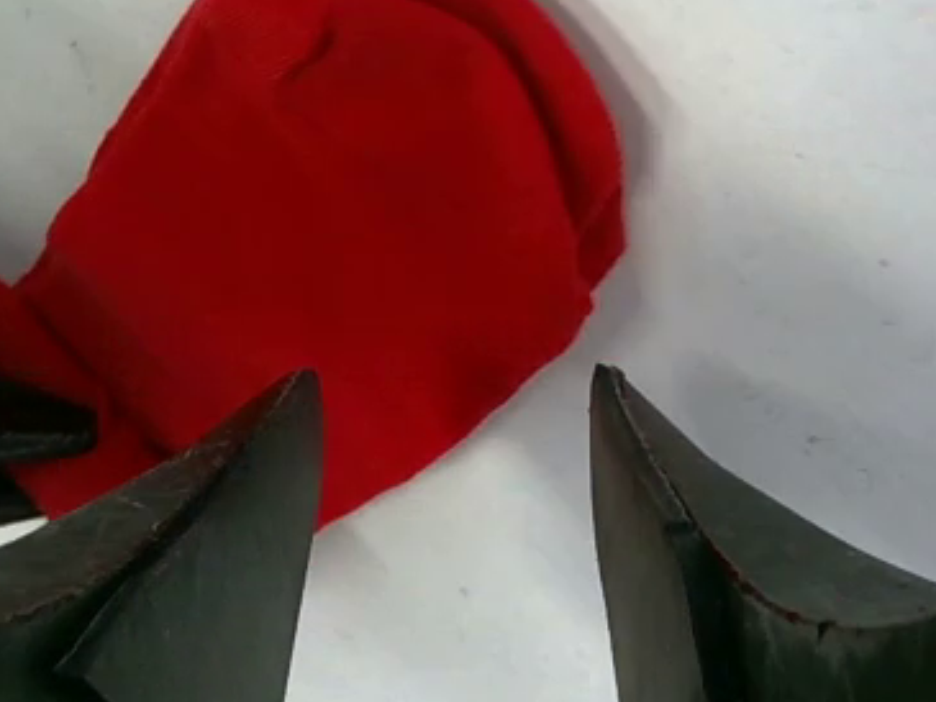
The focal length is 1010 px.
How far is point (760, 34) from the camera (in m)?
0.136
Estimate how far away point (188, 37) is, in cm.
16.4
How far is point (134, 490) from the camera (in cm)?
10.0
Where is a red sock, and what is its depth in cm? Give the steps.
Pixel: (355, 183)
Endpoints: (122, 115), (483, 414)
Size in the image = √((483 − 122)² + (414 − 115)²) = 469 px
True size ≈ 8.3 cm
Depth = focal length × true size / size in the image = 1010 × 8.3 / 469 = 17.9 cm
